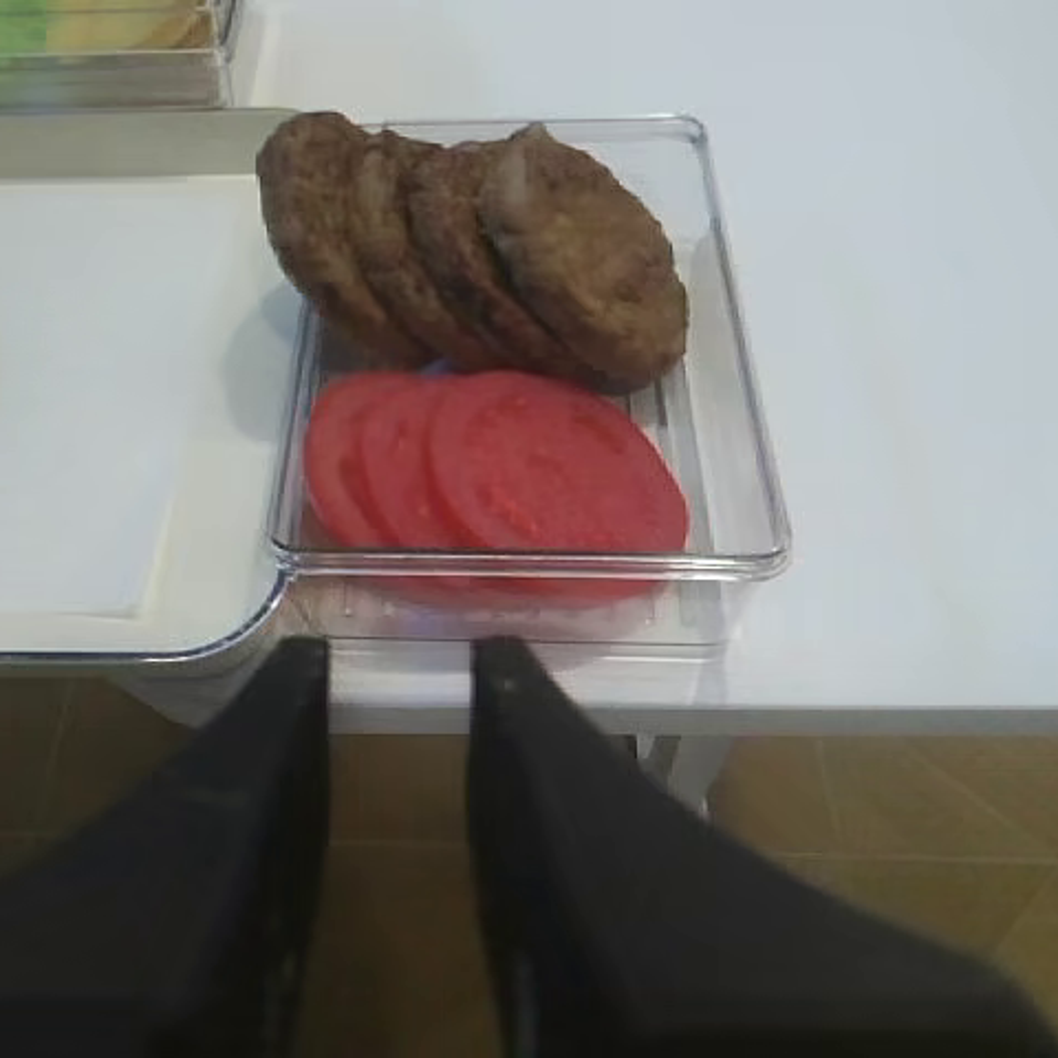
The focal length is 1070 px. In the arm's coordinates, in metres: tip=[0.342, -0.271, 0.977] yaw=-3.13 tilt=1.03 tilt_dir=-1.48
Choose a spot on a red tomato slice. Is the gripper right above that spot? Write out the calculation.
Red tomato slice: pixel (543, 468)
Going straight down, the gripper lands at: (485, 1025)
Gap right in the image ~ 0.025 m
Gap up in the image ~ 0.144 m
Image right, in the arm's axes = (cos(yaw), sin(yaw)) = (cos(-3.13), sin(-3.13)) = (-1.000, -0.012)
Image up, in the arm's axes = (-sin(yaw), cos(yaw)) = (0.012, -1.000)
Move = gap right * image right + gap up * image up = 0.025 * (-1.000, -0.012) + 0.144 * (0.012, -1.000) = (-0.023, -0.144) m
New position = tip + move = (0.342, -0.271) + (-0.023, -0.144) = (0.319, -0.415) m
Distance to move = sqrt((-0.023)**2 + (-0.144)**2) = 0.146 m
Lined up (within 0.02 m)? 0.146 >= 0.02, so no
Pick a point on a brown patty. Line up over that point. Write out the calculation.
Brown patty: pixel (587, 254)
Going straight down, the gripper lands at: (485, 1025)
Gap right in the image ~ 0.045 m
Gap up in the image ~ 0.217 m
Image right, in the arm's axes = (cos(yaw), sin(yaw)) = (cos(-3.13), sin(-3.13)) = (-1.000, -0.012)
Image up, in the arm's axes = (-sin(yaw), cos(yaw)) = (0.012, -1.000)
Move = gap right * image right + gap up * image up = 0.045 * (-1.000, -0.012) + 0.217 * (0.012, -1.000) = (-0.042, -0.218) m
New position = tip + move = (0.342, -0.271) + (-0.042, -0.218) = (0.300, -0.489) m
Distance to move = sqrt((-0.042)**2 + (-0.218)**2) = 0.222 m
Lined up already (within 0.02 m)? 0.222 >= 0.02, so no
